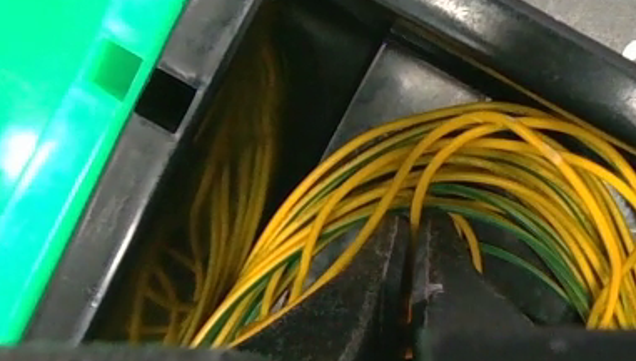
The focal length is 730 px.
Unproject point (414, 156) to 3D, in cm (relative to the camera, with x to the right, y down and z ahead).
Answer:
(2.0, -0.5, 15.0)

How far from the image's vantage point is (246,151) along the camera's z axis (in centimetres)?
13.0

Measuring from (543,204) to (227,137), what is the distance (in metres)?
0.070

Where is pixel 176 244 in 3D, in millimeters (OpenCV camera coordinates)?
(-22, 10, 121)

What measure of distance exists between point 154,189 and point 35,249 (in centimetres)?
2.0

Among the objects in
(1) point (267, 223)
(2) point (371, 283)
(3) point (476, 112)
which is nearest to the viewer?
(2) point (371, 283)

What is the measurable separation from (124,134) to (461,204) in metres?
0.080

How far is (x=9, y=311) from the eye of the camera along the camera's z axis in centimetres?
11.4

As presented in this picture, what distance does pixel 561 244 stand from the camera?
15.4 centimetres

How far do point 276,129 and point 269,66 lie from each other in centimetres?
2.3

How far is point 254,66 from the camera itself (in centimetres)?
11.0

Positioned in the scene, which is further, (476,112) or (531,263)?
(531,263)

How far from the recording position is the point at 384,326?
0.105 meters

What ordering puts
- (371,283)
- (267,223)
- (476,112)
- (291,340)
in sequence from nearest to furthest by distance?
(291,340), (371,283), (476,112), (267,223)

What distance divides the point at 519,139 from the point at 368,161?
0.110 ft

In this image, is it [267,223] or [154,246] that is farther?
[267,223]

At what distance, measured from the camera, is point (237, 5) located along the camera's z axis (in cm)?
10.0

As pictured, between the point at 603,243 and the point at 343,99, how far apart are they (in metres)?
0.067

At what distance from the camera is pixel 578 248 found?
0.150 meters

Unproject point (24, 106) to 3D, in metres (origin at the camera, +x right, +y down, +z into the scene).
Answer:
(-0.073, -0.019, 0.199)

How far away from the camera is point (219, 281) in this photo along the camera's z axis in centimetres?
15.3

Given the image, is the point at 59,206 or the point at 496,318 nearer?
the point at 496,318

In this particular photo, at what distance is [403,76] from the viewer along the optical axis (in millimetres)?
171
